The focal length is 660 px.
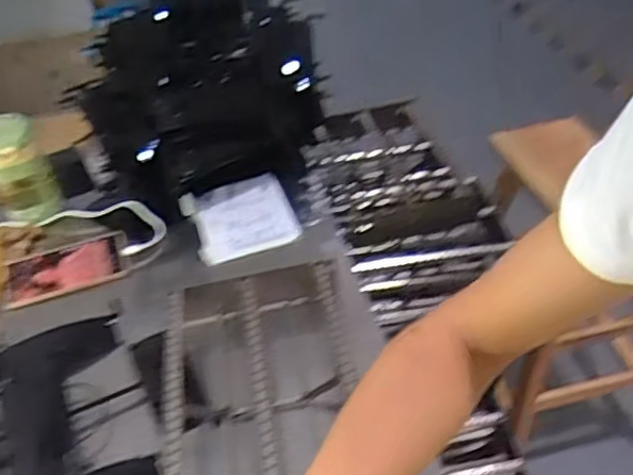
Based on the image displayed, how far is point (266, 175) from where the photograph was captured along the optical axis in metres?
1.015

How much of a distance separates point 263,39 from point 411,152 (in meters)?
0.341

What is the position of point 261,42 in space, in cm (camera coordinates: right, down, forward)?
(-8.9, -31.6, 107.0)

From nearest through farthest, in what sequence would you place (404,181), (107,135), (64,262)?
(64,262)
(107,135)
(404,181)

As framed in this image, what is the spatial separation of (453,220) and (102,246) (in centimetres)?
52.8

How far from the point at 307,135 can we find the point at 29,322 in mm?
491

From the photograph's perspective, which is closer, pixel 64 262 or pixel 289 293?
pixel 289 293

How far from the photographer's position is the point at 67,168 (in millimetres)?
1163

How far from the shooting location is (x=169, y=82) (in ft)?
3.326

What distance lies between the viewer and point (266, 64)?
3.497 feet

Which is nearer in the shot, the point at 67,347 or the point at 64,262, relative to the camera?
the point at 67,347

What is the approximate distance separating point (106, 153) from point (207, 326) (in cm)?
37.3

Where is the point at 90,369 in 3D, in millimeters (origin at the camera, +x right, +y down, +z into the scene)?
(-269, 156, 787)

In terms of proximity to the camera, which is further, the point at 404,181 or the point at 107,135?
the point at 404,181

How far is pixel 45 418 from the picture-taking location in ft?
2.477

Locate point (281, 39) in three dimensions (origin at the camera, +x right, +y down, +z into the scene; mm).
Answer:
(-57, -324, 1087)

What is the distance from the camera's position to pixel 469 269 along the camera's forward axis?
3.514 feet

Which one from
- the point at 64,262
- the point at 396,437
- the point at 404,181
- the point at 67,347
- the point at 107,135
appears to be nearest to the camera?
the point at 396,437

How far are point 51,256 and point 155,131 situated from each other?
225 millimetres

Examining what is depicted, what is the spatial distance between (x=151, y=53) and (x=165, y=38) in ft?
0.111

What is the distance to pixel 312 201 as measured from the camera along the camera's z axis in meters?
1.082

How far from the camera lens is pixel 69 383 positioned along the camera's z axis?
745mm

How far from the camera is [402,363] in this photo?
1.284ft
